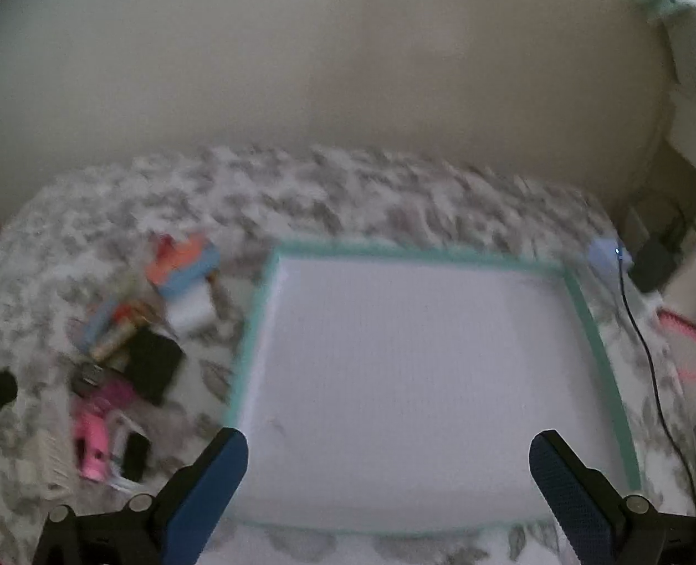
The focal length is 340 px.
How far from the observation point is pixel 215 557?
15.5cm

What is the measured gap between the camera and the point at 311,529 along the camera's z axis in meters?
0.171

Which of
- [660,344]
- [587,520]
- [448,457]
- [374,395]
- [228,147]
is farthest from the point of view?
[228,147]

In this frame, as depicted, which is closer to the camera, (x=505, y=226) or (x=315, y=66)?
(x=505, y=226)

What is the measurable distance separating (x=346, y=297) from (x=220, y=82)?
50.2cm

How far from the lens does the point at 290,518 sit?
0.177m

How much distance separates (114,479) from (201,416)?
0.304 ft

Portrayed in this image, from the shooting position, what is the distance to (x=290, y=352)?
10.49 inches

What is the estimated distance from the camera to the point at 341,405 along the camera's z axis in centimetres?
23.4

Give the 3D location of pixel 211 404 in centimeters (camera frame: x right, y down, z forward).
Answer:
(-10.8, 9.0, 23.6)

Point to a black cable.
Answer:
[645,345]

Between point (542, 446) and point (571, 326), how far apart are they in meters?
0.254

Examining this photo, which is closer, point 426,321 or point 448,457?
point 448,457

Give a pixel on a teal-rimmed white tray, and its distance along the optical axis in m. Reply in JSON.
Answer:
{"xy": [594, 342], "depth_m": 0.242}

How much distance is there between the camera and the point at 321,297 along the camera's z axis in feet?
1.001

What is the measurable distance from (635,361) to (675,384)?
6.8 cm

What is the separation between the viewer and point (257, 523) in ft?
0.572

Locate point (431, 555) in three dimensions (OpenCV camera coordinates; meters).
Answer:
(0.049, 0.169, 0.157)

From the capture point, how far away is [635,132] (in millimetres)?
406
